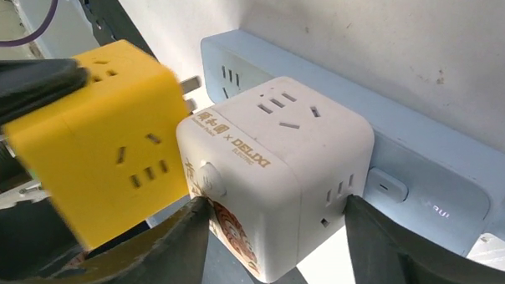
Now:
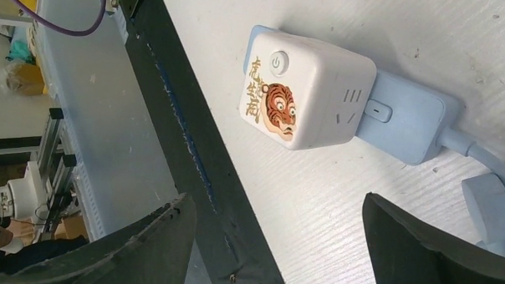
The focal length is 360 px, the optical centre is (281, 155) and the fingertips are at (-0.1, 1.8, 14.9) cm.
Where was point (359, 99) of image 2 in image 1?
[352, 182]
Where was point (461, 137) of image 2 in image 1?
out of view
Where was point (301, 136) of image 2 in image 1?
[271, 272]
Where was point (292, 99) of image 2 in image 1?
[244, 233]
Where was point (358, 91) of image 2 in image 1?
[347, 179]
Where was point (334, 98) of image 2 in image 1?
[307, 215]
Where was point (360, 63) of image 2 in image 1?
[343, 143]
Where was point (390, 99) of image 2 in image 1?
[401, 172]
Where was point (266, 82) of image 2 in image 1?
[208, 195]
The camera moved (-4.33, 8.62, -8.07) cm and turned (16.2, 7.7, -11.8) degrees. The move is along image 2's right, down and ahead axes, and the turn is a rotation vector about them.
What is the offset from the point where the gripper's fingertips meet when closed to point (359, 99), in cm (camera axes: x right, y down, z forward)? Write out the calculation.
Same point in image 1: (352, 182)
Lens distortion: small
Without the rotation = (352, 182) rotated by (-16.2, -7.7, 11.8) degrees = (288, 298)
Disparity in y = 298 − 99 = 199 px
Pixels from centre = 298 − 155 = 143 px
Depth = (focal length × move down − pixels from centre × move ahead) ÷ disparity = (360 × 8.62 − 143 × (-8.07)) ÷ 199 = (3103.2 − (-1154.01)) ÷ 199 = 4257.21 ÷ 199 = 21.4 cm
Right of the camera = (x − centre x) × depth ÷ focal length = (359 − 281) × 21.4 ÷ 360 = 4.6 cm
Down from the camera = (y − centre y) × depth ÷ focal length = (99 − 155) × 21.4 ÷ 360 = -3.3 cm
Offset = (right, down, depth) − fingertips = (4.6, -3.3, 21.4) − (-0.1, 1.8, 14.9) = (4.7, -5.1, 6.5) cm
Would closing now pinch that exact spot? no
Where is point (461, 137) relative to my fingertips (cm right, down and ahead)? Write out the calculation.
Same point in image 1: out of view, so can't triangulate
Depth ≈ 19.8 cm
Right of the camera = (x − centre x) × depth ÷ focal length = (461 − 281) × 19.8 ÷ 360 = 9.9 cm
Down from the camera = (y − centre y) × depth ÷ focal length = (137 − 155) × 19.8 ÷ 360 = -1.0 cm
Offset = (right, down, depth) − fingertips = (9.9, -1.0, 19.8) − (-0.1, 1.8, 14.9) = (10.0, -2.8, 4.9) cm
Would closing now pinch that exact spot? no
